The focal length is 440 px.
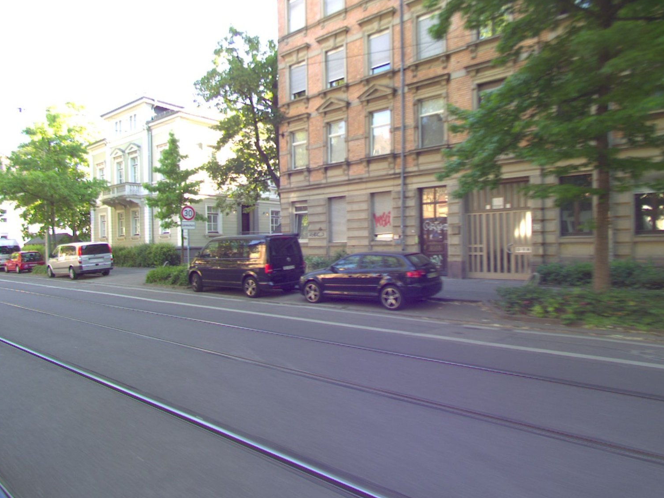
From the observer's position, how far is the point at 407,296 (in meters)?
11.0

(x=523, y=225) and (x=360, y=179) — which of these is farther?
(x=360, y=179)

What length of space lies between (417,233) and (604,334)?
402 inches

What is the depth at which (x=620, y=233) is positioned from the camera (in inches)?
539

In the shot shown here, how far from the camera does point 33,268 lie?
27.9 m

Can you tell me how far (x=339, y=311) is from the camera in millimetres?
10936

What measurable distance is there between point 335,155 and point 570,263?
10854 millimetres

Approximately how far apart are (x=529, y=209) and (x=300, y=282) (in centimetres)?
843

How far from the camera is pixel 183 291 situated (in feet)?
55.4

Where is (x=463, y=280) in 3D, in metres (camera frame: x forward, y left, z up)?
(16.39, -4.81, -1.13)

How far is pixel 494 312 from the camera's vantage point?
1024 centimetres

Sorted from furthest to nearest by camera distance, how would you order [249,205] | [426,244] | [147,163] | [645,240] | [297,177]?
[147,163] → [249,205] → [297,177] → [426,244] → [645,240]

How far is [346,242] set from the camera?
2041 centimetres

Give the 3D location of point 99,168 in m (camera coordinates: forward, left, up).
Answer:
(35.62, 19.14, 6.42)

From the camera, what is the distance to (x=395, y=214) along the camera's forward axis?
18.5 m

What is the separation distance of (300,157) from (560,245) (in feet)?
40.9

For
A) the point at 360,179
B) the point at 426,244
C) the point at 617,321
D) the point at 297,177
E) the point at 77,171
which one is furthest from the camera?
the point at 77,171

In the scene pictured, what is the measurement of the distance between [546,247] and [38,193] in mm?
27475

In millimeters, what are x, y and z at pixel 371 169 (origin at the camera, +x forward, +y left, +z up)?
(19142, -1677, 3325)

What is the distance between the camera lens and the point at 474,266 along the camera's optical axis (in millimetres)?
16822

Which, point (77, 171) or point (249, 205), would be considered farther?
point (77, 171)

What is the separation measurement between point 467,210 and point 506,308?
25.0ft

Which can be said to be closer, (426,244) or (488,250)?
(488,250)
